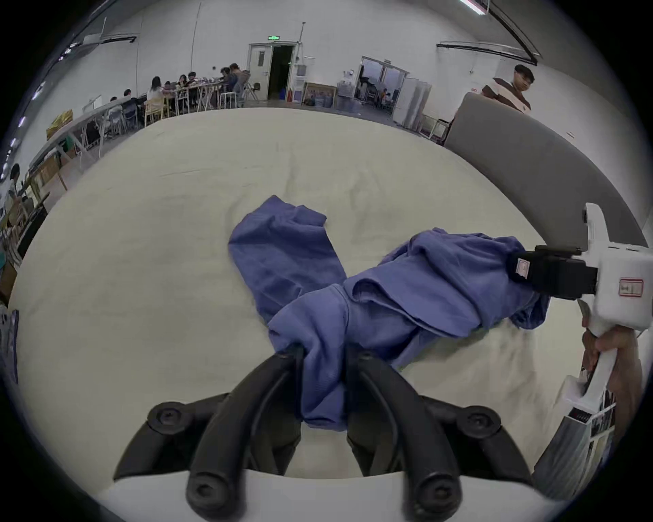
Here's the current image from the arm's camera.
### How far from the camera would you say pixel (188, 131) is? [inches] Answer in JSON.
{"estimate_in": 17.8}

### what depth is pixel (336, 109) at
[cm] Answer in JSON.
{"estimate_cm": 473.7}

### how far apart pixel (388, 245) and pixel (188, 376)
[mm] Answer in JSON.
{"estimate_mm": 248}

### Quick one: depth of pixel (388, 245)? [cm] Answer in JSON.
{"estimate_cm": 23.3}

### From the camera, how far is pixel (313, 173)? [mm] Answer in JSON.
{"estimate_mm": 321}

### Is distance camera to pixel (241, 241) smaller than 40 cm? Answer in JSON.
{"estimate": true}

